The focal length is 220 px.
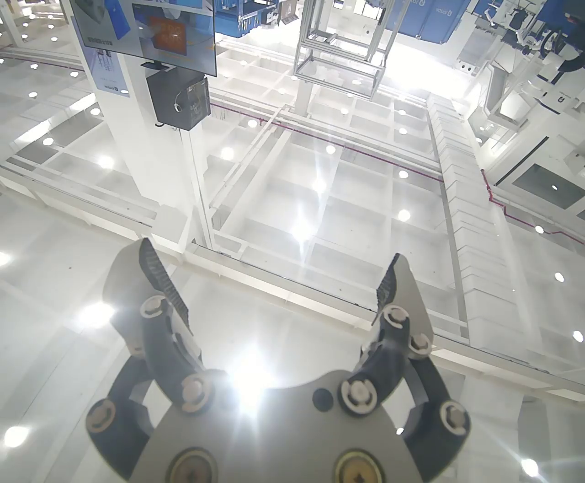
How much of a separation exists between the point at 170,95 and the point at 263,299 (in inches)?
94.95

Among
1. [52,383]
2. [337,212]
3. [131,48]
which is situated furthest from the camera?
[337,212]

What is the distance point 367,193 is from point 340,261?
160.4 cm

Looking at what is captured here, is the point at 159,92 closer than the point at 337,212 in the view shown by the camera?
Yes

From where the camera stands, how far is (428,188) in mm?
4360

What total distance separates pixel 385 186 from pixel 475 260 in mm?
1956

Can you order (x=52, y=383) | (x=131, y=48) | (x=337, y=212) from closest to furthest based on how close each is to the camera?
1. (x=131, y=48)
2. (x=52, y=383)
3. (x=337, y=212)

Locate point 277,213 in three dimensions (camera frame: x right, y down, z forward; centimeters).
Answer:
(-8.5, -47.8, 356.5)

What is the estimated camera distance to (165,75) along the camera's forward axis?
128.5cm

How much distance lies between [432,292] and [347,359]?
1.584 meters

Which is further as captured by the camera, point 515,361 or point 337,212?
point 337,212

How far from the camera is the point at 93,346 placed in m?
2.449

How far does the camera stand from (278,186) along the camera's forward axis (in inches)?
153.42

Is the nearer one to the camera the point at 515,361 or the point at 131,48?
the point at 131,48

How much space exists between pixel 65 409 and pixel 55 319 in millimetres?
1021

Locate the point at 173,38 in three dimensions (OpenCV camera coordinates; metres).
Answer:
(-0.589, -1.096, 1.093)

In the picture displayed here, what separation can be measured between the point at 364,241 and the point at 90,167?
4.673m

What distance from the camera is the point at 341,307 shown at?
2.494 meters

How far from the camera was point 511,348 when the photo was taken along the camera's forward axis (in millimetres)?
2241

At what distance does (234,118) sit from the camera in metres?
4.434

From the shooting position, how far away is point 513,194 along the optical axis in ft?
13.923

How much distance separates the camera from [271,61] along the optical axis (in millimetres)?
5755

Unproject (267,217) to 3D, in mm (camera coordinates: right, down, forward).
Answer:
(-242, -395, 3480)
